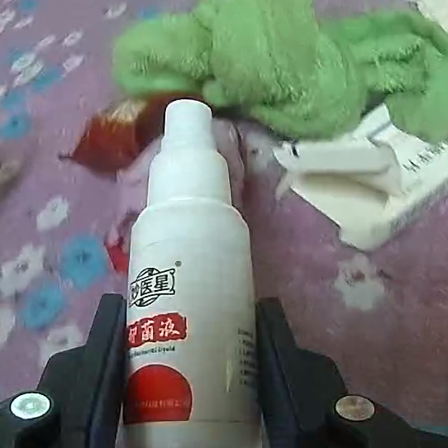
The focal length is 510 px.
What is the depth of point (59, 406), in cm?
7.9
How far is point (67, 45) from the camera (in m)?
0.39
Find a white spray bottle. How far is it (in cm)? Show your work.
Pixel: (190, 268)
Edges: (126, 286), (253, 279)
Size in pixels = √((253 − 126)² + (286 − 279)²) = 127 px
Physical size ≈ 2.9 cm
Depth = focal length × physical size ÷ size in pixels = 510 × 2.9 ÷ 127 = 11.6 cm
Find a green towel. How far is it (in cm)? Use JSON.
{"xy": [277, 69], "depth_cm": 19.2}
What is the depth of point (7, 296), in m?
0.21
